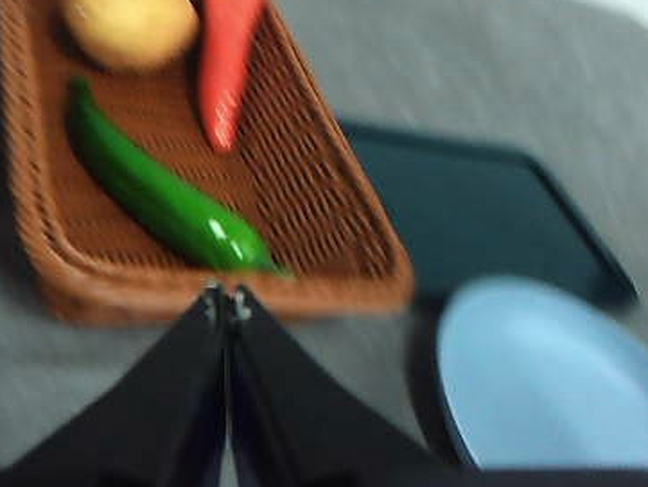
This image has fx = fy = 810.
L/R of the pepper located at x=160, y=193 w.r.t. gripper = left
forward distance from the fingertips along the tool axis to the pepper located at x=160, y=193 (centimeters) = 24.7
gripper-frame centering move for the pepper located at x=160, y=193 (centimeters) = 3.2 left / 8.7 down
